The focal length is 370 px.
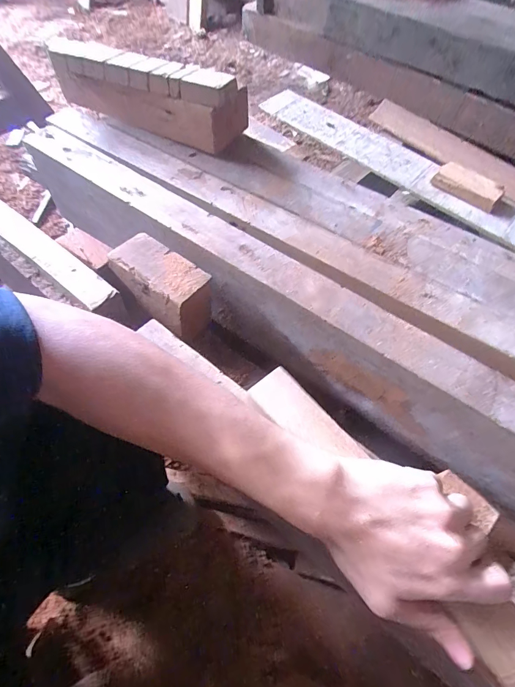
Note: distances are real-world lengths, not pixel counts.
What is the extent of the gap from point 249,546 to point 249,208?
524mm

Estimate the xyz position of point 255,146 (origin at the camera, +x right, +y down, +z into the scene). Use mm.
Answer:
(-2, -295, 546)

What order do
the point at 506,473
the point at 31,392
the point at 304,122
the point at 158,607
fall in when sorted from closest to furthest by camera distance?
the point at 31,392
the point at 506,473
the point at 158,607
the point at 304,122

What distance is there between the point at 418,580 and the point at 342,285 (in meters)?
0.278

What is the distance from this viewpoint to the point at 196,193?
0.472 m

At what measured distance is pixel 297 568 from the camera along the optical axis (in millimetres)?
586

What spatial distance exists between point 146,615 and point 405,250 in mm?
653

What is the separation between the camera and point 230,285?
449 millimetres

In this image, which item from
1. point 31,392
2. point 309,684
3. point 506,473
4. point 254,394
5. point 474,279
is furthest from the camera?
point 309,684

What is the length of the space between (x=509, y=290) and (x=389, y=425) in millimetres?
205

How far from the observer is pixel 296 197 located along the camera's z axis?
0.488 meters

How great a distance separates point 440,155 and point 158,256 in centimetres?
69.9

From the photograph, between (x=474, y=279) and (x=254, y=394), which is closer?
(x=254, y=394)

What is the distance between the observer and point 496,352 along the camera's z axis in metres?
0.368

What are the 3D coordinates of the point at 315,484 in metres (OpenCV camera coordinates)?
(0.037, 0.089, 0.230)

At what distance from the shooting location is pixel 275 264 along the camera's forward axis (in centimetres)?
41.4

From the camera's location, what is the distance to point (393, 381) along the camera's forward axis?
380mm

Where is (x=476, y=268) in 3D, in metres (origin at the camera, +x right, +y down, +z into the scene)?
(0.256, -0.088, 0.427)

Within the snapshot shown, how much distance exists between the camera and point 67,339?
22.7cm

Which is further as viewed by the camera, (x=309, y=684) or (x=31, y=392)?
(x=309, y=684)

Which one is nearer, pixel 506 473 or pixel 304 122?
pixel 506 473

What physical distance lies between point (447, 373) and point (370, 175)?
0.569 metres

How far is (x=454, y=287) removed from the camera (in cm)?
40.8
